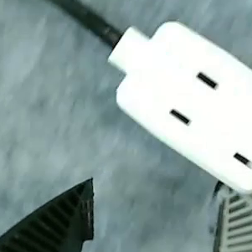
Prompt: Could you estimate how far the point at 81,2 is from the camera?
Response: 12.0 centimeters.

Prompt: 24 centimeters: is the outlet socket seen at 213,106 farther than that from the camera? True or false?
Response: False.

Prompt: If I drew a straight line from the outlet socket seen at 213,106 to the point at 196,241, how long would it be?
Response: 5.8 centimeters.

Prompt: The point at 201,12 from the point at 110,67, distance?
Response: 3.3 centimeters.

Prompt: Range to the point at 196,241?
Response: 13.8 centimeters.

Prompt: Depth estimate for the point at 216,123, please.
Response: 10.6 centimeters.

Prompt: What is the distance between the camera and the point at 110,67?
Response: 12.5 centimeters.

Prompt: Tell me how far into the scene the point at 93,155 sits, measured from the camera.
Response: 13.4 centimeters.

